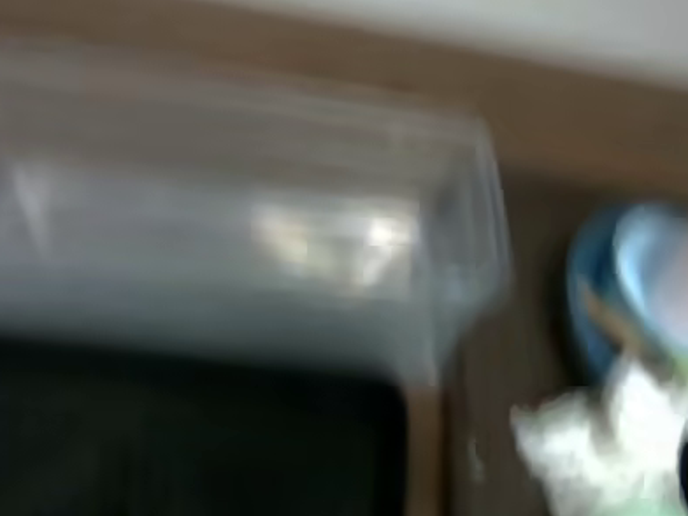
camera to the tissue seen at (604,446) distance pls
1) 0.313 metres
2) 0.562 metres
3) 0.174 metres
1
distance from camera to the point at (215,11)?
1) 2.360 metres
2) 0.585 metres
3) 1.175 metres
2
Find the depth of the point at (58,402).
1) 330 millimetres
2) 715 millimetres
1
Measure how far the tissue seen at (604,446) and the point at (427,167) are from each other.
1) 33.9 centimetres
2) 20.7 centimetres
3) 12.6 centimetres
2
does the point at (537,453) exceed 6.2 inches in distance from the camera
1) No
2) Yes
2
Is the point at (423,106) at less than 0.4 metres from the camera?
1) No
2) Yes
1
